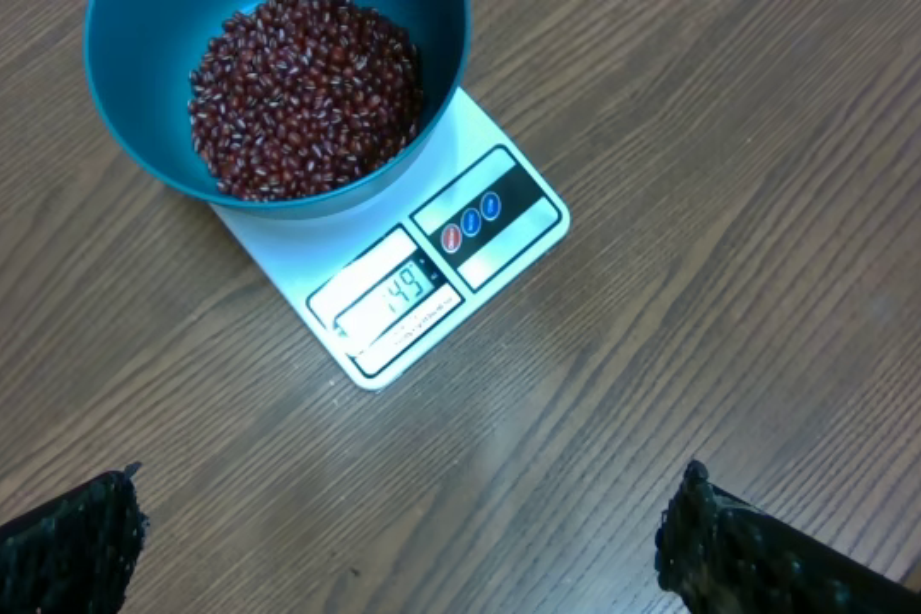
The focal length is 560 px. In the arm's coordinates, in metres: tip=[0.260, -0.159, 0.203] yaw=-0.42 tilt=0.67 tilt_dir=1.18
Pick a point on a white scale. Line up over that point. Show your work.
White scale: at (388, 270)
Where the gripper would land: (416, 452)
Offset right in the image ≈ -0.016 m
Offset up in the image ≈ 0.096 m
Image right, in the arm's axes = (cos(yaw), sin(yaw)) = (cos(-0.42), sin(-0.42)) = (0.913, -0.408)
Image up, in the arm's axes = (-sin(yaw), cos(yaw)) = (0.408, 0.913)
Move = offset right * image right + offset up * image up = -0.016 * (0.913, -0.408) + 0.096 * (0.408, 0.913) = (0.025, 0.094) m
Goal = tip + move = (0.260, -0.159) + (0.025, 0.094) = (0.285, -0.065) m
Length of the move = sqrt(0.025^2 + 0.094^2) = 0.097 m
Lined up before the move (within 0.02 m)? 0.097 >= 0.02, so no
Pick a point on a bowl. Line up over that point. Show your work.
Bowl: at (145, 34)
Where the gripper would land: (416, 452)
Offset right in the image ≈ -0.133 m
Offset up in the image ≈ 0.197 m
Image right, in the arm's axes = (cos(yaw), sin(yaw)) = (cos(-0.42), sin(-0.42)) = (0.913, -0.408)
Image up, in the arm's axes = (-sin(yaw), cos(yaw)) = (0.408, 0.913)
Move = offset right * image right + offset up * image up = -0.133 * (0.913, -0.408) + 0.197 * (0.408, 0.913) = (-0.041, 0.234) m
Goal = tip + move = (0.260, -0.159) + (-0.041, 0.234) = (0.219, 0.075) m
Length of the move = sqrt((-0.041)^2 + 0.234^2) = 0.238 m
Lined up before the move (within 0.02 m)? 0.238 >= 0.02, so no
